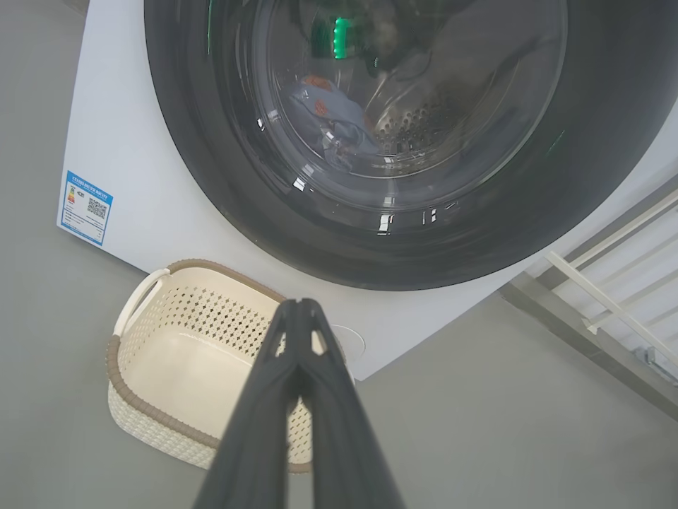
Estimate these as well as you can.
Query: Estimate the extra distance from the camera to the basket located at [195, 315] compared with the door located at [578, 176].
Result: The additional distance from the camera to the basket located at [195, 315], beyond the door located at [578, 176], is 193 mm.
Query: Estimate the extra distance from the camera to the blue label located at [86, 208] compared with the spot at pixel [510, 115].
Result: The additional distance from the camera to the blue label located at [86, 208], beyond the spot at pixel [510, 115], is 131 mm.
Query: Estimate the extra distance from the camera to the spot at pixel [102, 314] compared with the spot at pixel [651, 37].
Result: The additional distance from the camera to the spot at pixel [102, 314], beyond the spot at pixel [651, 37], is 176 mm.
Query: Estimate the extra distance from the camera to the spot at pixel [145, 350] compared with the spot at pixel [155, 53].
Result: The additional distance from the camera to the spot at pixel [145, 350], beyond the spot at pixel [155, 53], is 130 mm.
